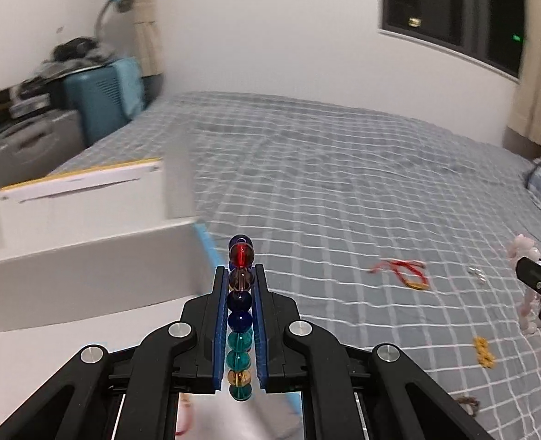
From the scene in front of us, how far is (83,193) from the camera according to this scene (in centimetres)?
42.9

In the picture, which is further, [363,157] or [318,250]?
[363,157]

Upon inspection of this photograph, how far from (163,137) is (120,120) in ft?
0.939

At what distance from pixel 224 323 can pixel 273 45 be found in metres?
1.214

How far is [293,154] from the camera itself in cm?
83.2

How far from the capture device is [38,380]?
207 millimetres

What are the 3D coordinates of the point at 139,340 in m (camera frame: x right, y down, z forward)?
(-0.152, 0.147, 0.292)

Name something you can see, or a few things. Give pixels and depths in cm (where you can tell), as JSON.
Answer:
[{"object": "multicoloured bead bracelet", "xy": [240, 321]}, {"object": "bed", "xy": [333, 183], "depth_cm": 71.8}, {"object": "box", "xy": [74, 275], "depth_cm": 25.7}]

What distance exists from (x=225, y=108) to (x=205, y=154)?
35.9 cm

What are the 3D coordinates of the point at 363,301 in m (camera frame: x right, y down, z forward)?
(0.137, 0.118, 0.387)

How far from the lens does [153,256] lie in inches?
11.73

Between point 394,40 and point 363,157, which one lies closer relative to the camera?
point 363,157

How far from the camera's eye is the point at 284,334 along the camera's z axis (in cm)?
7.5

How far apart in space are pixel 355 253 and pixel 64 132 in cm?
89.9

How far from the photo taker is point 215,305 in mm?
90

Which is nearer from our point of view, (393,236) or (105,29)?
(393,236)

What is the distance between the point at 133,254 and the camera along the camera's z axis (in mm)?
284

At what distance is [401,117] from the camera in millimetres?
1081
